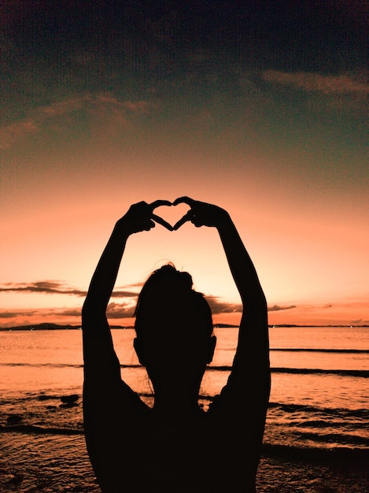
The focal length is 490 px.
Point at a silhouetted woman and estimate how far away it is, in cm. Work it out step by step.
Position in the image: (175, 374)
Edge pixels: (175, 202), (175, 492)
Size in pixels = 492 - 202 = 290 px
Physical size: about 70.0 cm
Depth = focal length * physical size / size in pixels = 490 * 70.0 / 290 = 118.3 cm
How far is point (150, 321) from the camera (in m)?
1.25
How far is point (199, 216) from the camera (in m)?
1.38
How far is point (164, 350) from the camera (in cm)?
125.0
